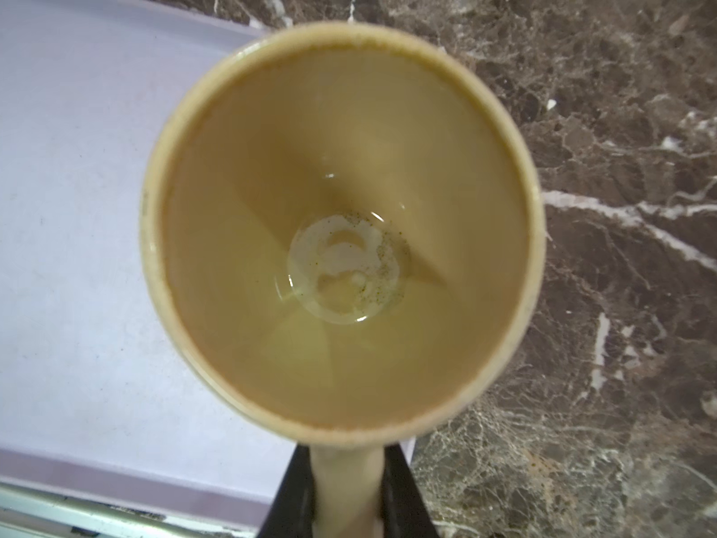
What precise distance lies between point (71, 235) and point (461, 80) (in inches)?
7.31

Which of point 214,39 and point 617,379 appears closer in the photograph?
point 214,39

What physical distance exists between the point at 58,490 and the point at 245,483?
0.094 m

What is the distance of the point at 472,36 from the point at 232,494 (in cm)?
25.6

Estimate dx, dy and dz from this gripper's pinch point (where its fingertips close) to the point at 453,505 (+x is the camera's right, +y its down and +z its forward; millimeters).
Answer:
(58, 72, 77)

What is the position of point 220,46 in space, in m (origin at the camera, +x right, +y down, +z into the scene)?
(-0.067, -0.100, 0.142)

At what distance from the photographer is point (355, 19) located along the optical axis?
0.152 m

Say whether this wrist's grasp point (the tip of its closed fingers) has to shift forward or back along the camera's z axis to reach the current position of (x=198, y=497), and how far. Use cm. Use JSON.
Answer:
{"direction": "forward", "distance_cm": 6.2}

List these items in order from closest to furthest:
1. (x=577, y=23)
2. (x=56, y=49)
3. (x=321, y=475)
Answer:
(x=321, y=475) → (x=56, y=49) → (x=577, y=23)

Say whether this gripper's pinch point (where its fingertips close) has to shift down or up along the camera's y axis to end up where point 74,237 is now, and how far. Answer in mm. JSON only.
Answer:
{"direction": "up", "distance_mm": 65}

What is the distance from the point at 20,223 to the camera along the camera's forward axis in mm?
142

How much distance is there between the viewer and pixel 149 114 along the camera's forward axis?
14.4 centimetres

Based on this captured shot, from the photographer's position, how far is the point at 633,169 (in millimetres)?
167

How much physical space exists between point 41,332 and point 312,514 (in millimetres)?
176

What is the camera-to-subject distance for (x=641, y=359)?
6.83 inches

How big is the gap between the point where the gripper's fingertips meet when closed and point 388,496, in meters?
0.034

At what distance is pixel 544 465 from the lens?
0.173m

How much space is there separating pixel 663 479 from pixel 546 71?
0.721 feet

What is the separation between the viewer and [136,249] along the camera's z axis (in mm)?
147

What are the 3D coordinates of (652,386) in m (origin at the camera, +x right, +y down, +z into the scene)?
(0.161, 0.060, 0.175)

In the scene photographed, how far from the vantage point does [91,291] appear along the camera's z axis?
146mm

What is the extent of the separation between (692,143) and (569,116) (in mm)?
67

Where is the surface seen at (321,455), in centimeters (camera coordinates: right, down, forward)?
(-0.8, 3.9, 6.7)

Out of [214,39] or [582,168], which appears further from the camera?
[582,168]

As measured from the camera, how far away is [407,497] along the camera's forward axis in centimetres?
6.1

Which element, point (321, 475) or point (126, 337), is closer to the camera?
point (321, 475)

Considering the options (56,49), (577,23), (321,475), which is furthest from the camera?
(577,23)
